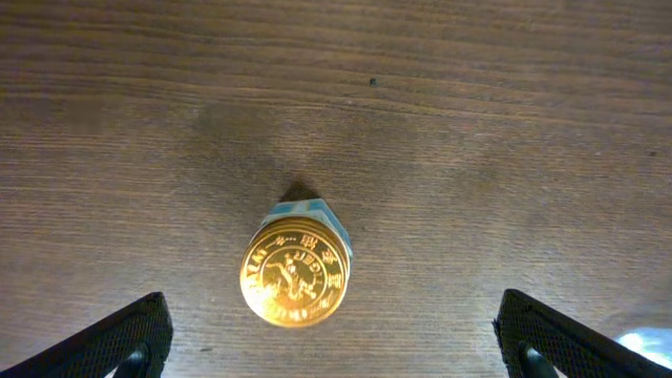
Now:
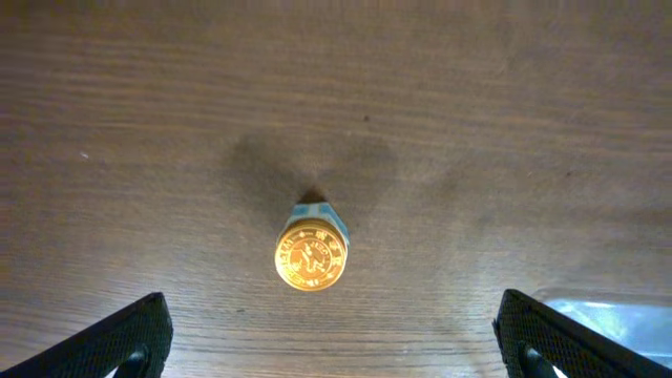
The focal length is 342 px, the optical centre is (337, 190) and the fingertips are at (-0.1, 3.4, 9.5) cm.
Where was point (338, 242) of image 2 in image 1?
[336, 251]
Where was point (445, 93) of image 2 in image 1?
[480, 45]
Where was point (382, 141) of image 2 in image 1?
[395, 111]
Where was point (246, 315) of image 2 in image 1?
[214, 356]
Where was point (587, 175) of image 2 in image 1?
out of view
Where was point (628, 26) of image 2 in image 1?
out of view
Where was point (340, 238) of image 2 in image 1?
[339, 247]
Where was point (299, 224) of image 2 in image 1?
[277, 225]
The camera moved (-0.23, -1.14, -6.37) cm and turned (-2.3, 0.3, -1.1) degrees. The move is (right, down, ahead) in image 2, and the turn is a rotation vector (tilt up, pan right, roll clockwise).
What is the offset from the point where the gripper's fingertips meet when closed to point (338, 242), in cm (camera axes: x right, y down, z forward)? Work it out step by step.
In image 1: (336, 251)
Lens distortion: small
Corrected for the turn = (336, 251) rotated by (2.3, -0.3, 1.1) degrees = (333, 237)
Parallax in x = 333 - 338 = -5 px, too small to triangulate
Depth by eye ≈ 18.6 cm
Right of the camera = (x - centre x) * depth / focal length = (338 - 337) * 18.6 / 342 = 0.1 cm
Down from the camera = (y - centre y) * depth / focal length = (242 - 190) * 18.6 / 342 = 2.8 cm
From the fingertips = (right, down, depth) - fingertips = (0.1, 2.8, 18.6) - (-0.1, 3.4, 9.5) = (0.2, -0.6, 9.1) cm
If I closed now, would that point be between the fingertips? no
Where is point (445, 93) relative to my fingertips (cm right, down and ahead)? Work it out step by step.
In image 1: (480, 45)
Lens distortion: small
Corrected for the turn = (480, 45) rotated by (2.3, -0.3, 1.1) degrees = (483, 32)
Parallax in y = 32 - 93 = -61 px
Pixels from centre = 32 - 190 = -158 px
Depth = (focal length * move down - pixels from centre * move ahead) / parallax = (342 * (-1.14) - (-158) * (-6.37)) / (-61) = (-389.88 - 1006.46) / (-61) = -1396.34 / (-61) = 22.9 cm
Right of the camera = (x - centre x) * depth / focal length = (445 - 337) * 22.9 / 342 = 7.2 cm
Down from the camera = (y - centre y) * depth / focal length = (93 - 190) * 22.9 / 342 = -6.5 cm
From the fingertips = (right, down, depth) - fingertips = (7.2, -6.5, 22.9) - (-0.1, 3.4, 9.5) = (7.3, -9.9, 13.4) cm
If I closed now, would that point be between the fingertips? no
